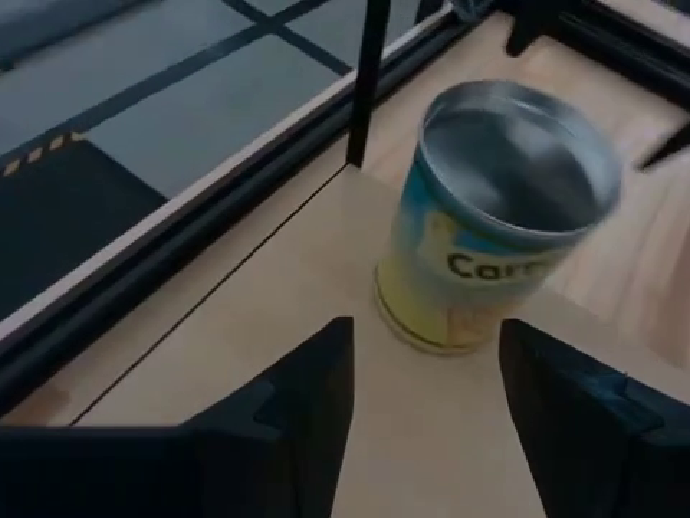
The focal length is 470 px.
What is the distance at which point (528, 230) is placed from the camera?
0.127 m

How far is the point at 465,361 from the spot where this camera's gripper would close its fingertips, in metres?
0.108

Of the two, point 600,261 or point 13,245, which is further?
point 13,245

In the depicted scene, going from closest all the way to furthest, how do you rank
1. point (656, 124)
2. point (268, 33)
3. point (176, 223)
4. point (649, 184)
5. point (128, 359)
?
point (128, 359) → point (176, 223) → point (649, 184) → point (656, 124) → point (268, 33)

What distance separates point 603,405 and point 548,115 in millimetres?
120

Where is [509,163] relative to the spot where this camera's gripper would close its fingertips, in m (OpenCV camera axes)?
(0.031, -0.051, 0.036)

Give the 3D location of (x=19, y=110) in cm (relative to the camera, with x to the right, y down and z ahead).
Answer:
(-96.1, -44.2, 148.8)

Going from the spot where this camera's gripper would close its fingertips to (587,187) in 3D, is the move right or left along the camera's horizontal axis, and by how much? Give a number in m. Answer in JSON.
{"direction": "right", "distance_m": 0.056}

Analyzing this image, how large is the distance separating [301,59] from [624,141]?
1.606m

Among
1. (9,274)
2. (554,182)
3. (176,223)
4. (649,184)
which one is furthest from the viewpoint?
(9,274)

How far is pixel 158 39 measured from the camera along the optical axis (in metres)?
1.750

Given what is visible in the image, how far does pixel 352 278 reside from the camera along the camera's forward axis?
0.225m

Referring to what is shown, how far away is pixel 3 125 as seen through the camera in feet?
4.759

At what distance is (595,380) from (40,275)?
4.476ft

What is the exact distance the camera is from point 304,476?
6.4 cm

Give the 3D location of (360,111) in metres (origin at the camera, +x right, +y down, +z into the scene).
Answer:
(0.008, -0.075, 0.237)

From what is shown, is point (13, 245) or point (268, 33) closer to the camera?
point (13, 245)

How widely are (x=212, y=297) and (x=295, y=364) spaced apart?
142 millimetres

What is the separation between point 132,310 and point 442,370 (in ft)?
0.521

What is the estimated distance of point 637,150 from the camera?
368mm

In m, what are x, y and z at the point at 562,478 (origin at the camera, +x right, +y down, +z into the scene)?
(0.036, 0.037, 0.073)

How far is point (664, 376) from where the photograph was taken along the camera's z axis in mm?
211

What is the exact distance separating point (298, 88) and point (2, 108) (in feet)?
2.903

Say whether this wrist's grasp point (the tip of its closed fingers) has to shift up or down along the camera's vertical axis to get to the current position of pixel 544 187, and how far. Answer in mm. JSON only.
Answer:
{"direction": "up", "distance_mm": 43}

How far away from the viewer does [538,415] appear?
8.2cm

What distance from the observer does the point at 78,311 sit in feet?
0.765
